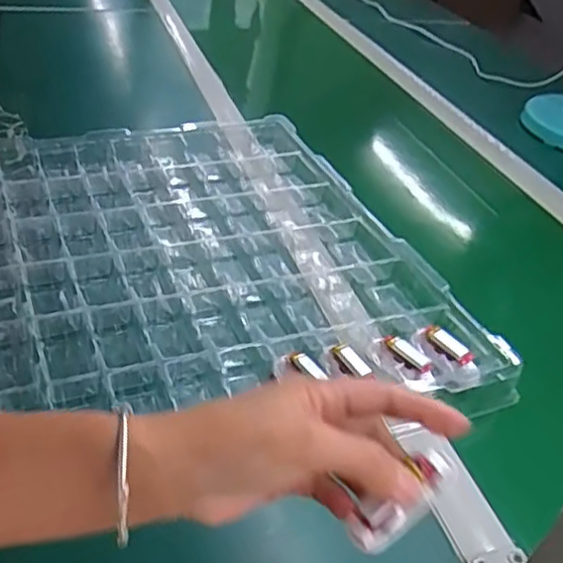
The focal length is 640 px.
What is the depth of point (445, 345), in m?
0.519
